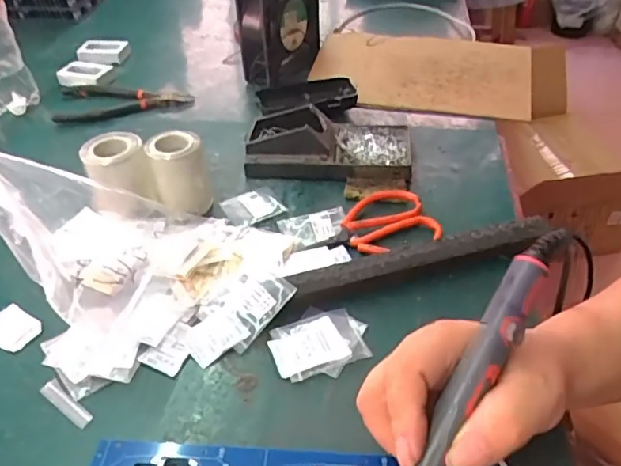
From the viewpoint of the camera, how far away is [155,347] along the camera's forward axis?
1.261 feet

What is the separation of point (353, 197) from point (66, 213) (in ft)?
0.834

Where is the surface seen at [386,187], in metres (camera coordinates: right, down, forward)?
(0.070, -0.042, 0.515)

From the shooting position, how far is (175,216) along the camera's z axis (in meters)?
0.496

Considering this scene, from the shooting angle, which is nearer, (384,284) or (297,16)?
(384,284)

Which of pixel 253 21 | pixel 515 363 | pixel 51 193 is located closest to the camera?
pixel 515 363

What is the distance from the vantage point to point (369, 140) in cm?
55.7

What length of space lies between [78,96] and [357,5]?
51.7cm

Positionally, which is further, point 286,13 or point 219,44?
point 219,44

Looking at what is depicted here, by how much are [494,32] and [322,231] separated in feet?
6.936

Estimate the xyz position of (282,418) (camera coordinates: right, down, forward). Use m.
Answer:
(-0.018, 0.117, 0.349)

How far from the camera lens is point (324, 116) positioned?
1.824ft

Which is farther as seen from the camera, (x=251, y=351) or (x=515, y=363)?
(x=251, y=351)

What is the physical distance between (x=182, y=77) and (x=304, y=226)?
13.81 inches

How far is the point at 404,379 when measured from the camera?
0.258 meters

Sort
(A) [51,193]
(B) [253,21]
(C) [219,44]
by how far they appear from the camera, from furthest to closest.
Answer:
(C) [219,44]
(B) [253,21]
(A) [51,193]

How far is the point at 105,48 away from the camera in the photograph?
75.9cm

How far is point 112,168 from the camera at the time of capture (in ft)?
1.533

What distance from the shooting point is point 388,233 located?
18.46 inches

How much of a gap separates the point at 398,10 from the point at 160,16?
37.4cm

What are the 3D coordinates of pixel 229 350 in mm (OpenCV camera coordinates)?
(-56, 82, 385)

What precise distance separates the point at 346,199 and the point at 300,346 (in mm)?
175

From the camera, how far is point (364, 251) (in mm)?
453
